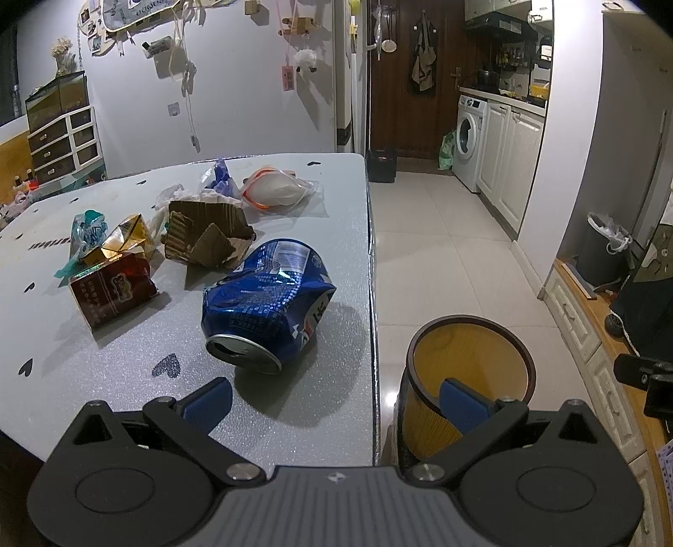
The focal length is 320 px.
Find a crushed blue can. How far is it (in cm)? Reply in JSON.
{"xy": [264, 303], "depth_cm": 19.6}
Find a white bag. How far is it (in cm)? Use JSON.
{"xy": [275, 193], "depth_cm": 41.0}
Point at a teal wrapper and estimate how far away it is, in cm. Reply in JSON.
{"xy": [86, 235], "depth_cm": 32.8}
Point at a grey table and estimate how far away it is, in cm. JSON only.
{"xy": [126, 379], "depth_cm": 21.5}
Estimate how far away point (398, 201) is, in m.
2.238
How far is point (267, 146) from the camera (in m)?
1.118
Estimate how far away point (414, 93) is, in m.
2.508
